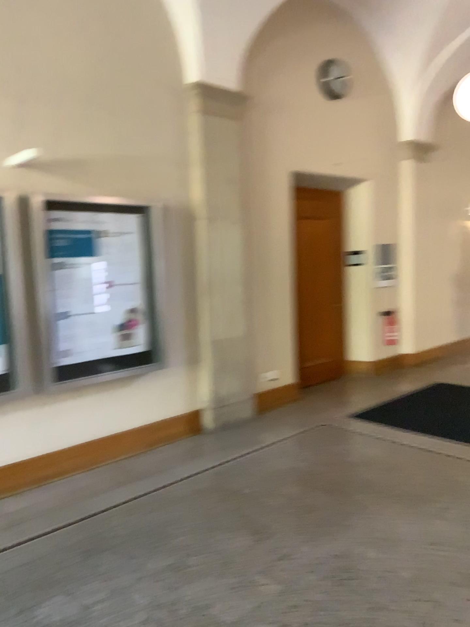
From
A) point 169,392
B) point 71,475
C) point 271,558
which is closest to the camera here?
point 271,558

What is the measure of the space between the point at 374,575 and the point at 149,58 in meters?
4.36

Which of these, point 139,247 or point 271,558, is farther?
point 139,247

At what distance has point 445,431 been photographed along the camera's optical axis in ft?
15.7

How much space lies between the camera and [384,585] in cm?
264

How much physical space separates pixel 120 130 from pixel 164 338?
1888mm

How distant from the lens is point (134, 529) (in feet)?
10.8

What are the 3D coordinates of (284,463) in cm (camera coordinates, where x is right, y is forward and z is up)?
(41, 426, -127)

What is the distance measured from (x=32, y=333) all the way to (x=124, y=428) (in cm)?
124

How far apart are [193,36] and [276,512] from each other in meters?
4.19

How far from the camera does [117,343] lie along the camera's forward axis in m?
4.49

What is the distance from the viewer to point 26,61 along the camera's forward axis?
12.8 ft

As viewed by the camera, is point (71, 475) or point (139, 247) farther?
point (139, 247)

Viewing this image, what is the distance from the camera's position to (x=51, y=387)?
4105 mm

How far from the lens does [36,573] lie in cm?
285

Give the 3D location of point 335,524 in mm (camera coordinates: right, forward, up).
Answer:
(628, 3248, -1347)

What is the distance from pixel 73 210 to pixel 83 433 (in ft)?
5.99

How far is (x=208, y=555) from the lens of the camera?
2.95 meters

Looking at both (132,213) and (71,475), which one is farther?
(132,213)

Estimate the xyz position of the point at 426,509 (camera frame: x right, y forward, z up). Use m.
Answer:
(1.24, 3.40, -1.31)

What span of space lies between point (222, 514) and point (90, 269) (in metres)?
2.17

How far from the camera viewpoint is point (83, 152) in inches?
168

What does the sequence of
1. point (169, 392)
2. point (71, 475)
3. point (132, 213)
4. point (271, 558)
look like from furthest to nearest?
point (169, 392)
point (132, 213)
point (71, 475)
point (271, 558)
